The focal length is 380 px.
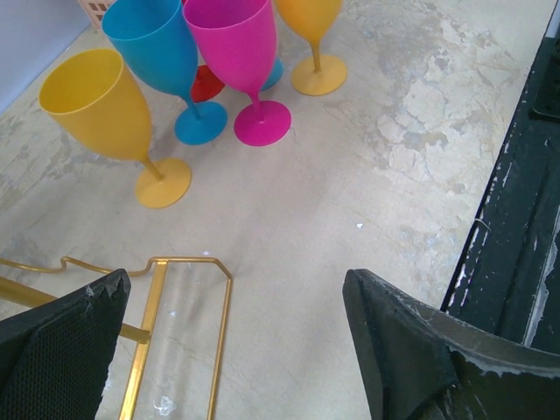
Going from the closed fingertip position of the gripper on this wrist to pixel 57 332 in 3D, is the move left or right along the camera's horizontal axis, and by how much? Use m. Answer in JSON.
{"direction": "left", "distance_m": 0.043}

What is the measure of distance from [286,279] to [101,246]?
0.741ft

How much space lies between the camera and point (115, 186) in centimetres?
47.5

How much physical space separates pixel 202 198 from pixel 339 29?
0.320m

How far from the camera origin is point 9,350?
0.075 metres

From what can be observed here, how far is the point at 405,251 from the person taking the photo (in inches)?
14.59

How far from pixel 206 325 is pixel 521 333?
10.87 inches

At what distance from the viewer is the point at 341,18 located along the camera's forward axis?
21.90 inches

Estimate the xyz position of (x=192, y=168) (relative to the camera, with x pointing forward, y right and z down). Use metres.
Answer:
(0.468, -0.110, -0.052)

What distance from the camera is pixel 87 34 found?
0.674m

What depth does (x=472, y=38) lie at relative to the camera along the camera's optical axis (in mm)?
491

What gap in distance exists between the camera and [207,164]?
0.466 meters

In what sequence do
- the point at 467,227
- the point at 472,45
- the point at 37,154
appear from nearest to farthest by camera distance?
the point at 467,227 → the point at 472,45 → the point at 37,154

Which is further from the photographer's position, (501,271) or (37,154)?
(37,154)

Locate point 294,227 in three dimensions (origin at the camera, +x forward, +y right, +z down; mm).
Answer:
(403, 15, 19)

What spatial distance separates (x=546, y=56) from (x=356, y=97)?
22.2 cm

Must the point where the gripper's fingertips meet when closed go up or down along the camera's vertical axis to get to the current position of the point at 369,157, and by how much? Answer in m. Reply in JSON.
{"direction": "up", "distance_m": 0.085}

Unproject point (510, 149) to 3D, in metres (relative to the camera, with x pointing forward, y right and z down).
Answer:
(0.401, 0.240, -0.063)

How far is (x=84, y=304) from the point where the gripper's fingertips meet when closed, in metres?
0.059

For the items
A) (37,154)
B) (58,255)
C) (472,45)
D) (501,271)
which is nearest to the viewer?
(501,271)

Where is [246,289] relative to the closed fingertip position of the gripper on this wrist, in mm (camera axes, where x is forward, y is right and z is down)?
(231, -20, 54)

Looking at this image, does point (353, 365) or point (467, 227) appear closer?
point (353, 365)

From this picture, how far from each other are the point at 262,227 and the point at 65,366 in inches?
12.45

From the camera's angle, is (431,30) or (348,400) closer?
(348,400)

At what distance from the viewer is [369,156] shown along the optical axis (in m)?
0.431

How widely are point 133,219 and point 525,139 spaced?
0.444 m

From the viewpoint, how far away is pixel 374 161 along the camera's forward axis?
0.427 meters
